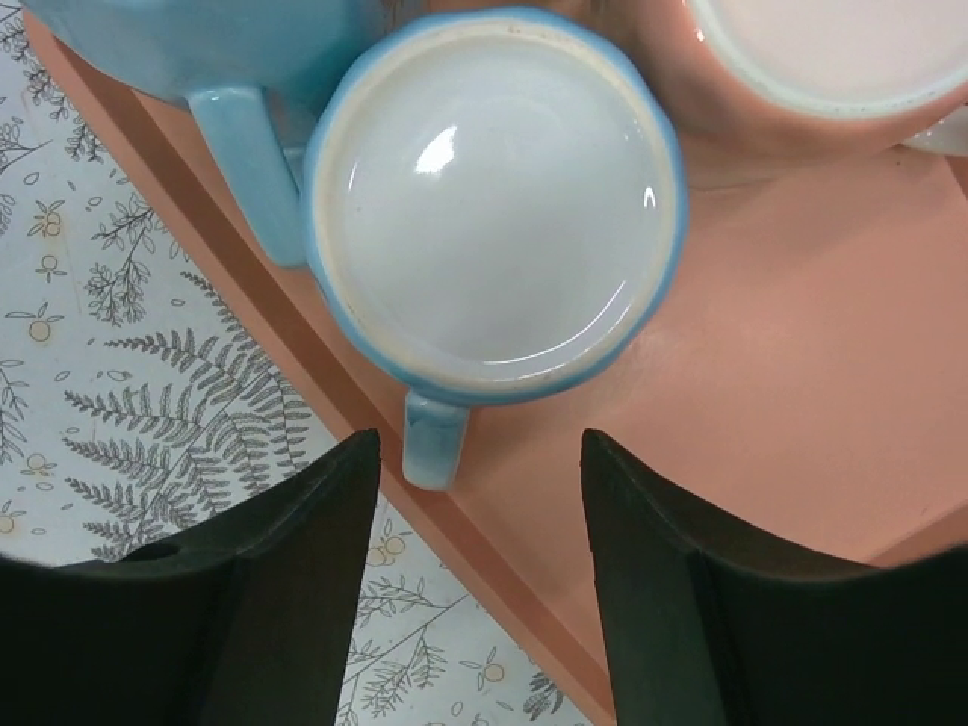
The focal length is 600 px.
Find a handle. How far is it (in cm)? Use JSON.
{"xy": [233, 120], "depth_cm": 11.9}
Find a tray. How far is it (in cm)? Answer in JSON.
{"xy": [808, 336], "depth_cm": 21.3}
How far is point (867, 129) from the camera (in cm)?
11.4
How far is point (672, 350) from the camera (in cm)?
21.5
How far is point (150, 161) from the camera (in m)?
0.183
